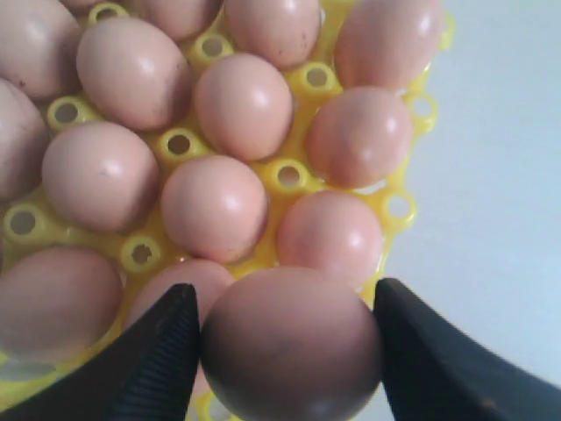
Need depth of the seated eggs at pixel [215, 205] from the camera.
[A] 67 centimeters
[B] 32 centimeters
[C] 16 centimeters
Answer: [C]
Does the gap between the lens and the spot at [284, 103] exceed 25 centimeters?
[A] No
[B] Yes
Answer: [A]
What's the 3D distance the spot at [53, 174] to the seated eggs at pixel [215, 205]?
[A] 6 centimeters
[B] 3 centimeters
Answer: [A]
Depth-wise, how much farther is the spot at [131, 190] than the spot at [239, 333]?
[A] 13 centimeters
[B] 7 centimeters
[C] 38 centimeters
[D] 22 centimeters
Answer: [B]
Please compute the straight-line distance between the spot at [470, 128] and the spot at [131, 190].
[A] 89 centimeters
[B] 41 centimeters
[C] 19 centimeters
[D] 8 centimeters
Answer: [C]
